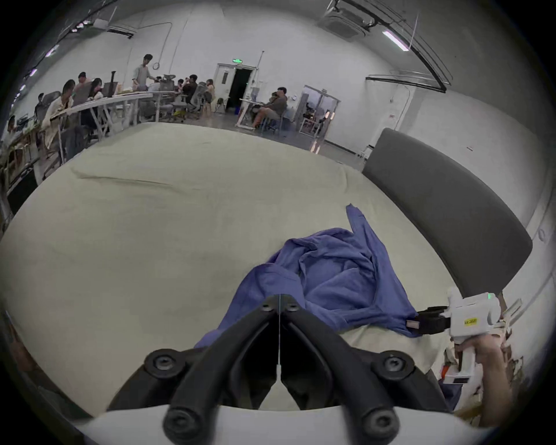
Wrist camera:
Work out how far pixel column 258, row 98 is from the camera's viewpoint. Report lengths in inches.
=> roughly 205.6 inches
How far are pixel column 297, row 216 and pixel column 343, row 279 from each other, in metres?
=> roughly 0.225 metres
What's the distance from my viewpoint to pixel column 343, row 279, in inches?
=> roughly 11.9 inches
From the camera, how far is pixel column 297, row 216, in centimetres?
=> roughly 46.8 centimetres
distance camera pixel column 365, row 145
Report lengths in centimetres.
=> roughly 690.3 centimetres
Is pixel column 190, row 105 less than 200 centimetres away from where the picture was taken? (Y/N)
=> N
